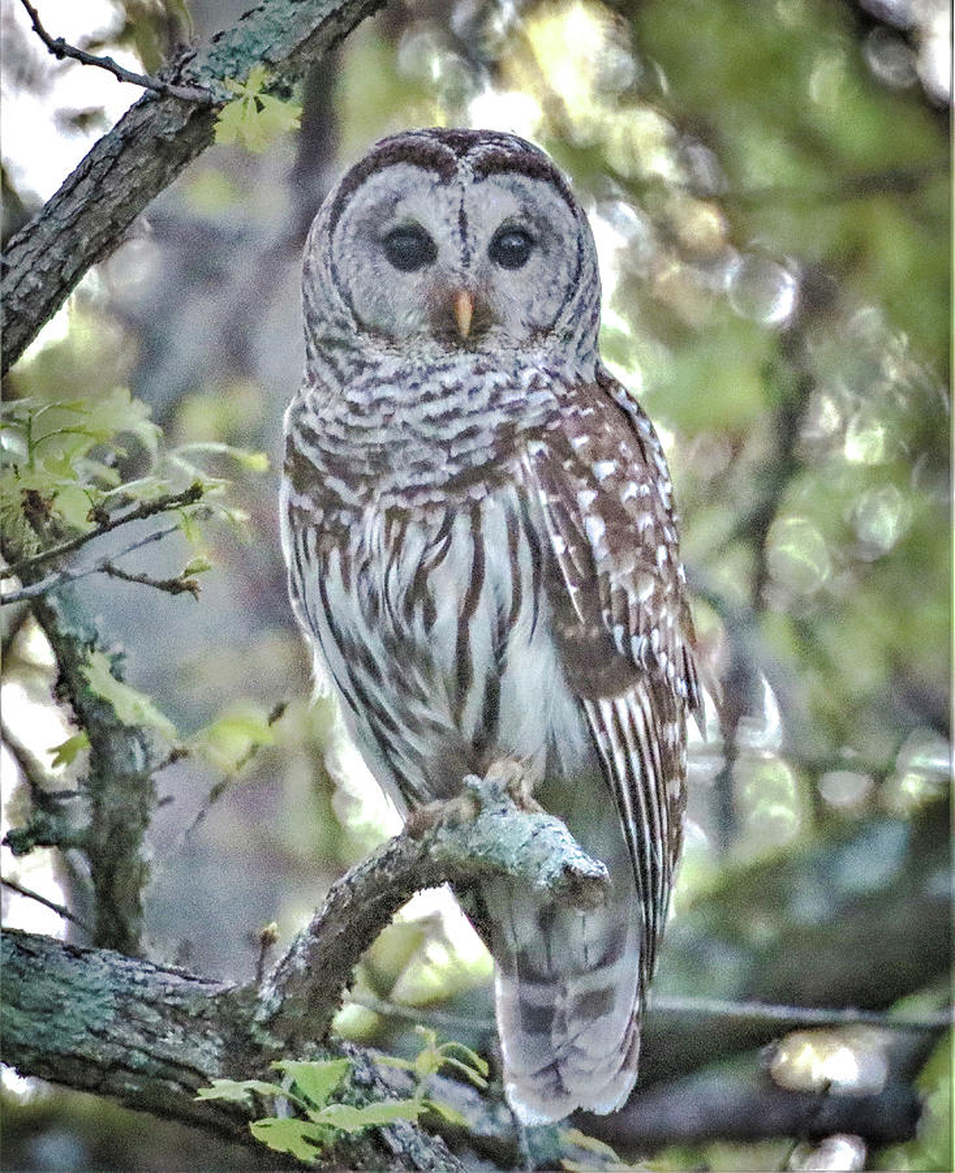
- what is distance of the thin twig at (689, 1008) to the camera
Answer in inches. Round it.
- 49 inches
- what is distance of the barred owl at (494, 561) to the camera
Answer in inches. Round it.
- 43 inches
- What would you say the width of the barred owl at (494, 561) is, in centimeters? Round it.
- 18 centimeters
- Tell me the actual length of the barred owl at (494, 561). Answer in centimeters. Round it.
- 47 centimeters
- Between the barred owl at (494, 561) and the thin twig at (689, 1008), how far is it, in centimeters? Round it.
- 30 centimeters
